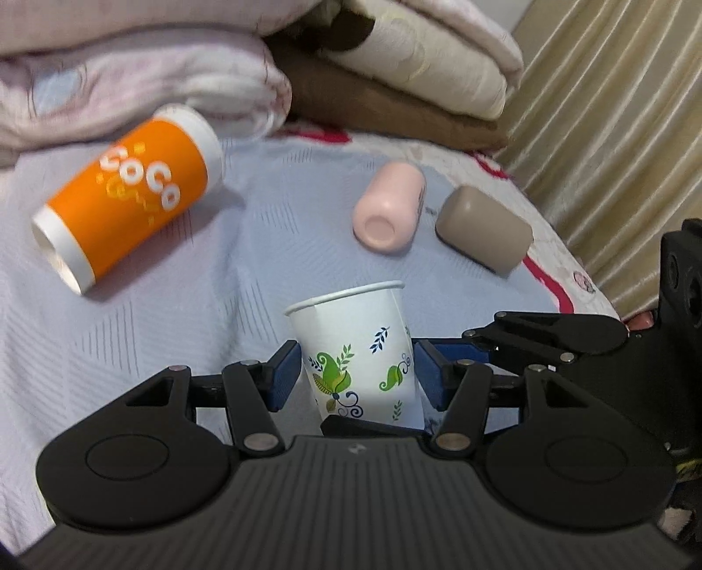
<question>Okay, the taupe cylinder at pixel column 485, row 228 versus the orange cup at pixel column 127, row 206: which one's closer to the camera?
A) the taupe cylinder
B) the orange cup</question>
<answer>B</answer>
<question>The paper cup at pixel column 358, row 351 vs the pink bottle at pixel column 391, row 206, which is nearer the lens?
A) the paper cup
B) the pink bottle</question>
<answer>A</answer>
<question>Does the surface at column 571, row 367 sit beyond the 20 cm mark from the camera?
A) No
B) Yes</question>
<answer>A</answer>
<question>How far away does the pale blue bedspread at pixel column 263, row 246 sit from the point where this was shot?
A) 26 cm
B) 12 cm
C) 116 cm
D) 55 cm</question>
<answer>A</answer>
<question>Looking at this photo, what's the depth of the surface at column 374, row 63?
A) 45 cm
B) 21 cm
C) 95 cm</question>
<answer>A</answer>
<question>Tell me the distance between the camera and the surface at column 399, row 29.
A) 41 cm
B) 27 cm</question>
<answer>A</answer>
